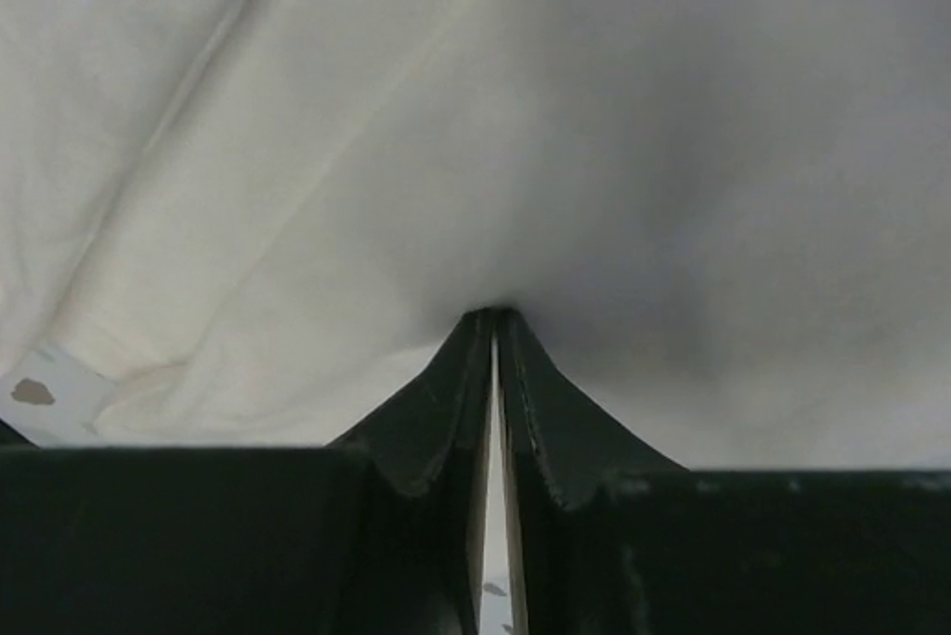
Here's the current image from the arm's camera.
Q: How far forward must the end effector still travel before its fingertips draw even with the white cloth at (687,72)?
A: 0.6 centimeters.
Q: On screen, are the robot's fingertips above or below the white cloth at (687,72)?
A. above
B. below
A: B
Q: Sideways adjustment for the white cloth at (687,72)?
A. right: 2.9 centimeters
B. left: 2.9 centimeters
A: A
